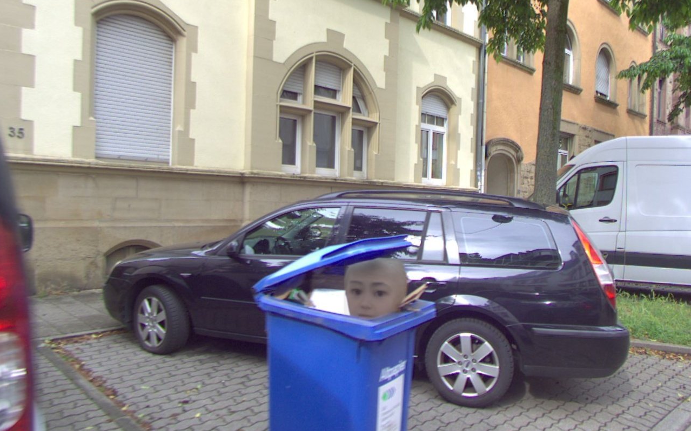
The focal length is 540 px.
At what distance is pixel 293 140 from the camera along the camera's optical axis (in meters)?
9.80

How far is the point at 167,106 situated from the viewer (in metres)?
8.18

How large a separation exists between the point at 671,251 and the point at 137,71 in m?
8.49

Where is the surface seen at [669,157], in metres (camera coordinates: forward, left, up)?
(8.44, -5.06, 0.87)

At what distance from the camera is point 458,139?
13.3 meters

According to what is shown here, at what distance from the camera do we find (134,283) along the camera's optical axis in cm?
496

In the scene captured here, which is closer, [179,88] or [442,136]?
[179,88]

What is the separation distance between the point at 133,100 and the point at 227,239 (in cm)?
423

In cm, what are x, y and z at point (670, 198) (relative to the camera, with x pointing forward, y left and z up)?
(836, -501, 26)

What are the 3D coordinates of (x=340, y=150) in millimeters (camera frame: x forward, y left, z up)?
(10524, 117, 1228)

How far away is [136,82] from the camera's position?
7.85 m

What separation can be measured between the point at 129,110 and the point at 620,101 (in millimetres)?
19379

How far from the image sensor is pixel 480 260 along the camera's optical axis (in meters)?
3.93

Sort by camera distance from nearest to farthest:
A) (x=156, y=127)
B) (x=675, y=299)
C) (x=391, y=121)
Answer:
(x=156, y=127)
(x=675, y=299)
(x=391, y=121)

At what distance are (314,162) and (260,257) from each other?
726 cm

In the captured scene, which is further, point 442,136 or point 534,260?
point 442,136

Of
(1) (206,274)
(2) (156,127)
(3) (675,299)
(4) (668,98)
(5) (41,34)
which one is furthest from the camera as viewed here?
(4) (668,98)

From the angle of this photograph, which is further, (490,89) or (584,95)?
(584,95)

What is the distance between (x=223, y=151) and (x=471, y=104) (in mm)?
7330

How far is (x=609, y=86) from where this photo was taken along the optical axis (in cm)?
2061

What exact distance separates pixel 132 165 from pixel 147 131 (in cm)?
71

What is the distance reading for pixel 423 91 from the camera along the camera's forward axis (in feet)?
40.1

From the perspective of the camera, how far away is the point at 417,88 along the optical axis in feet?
39.6
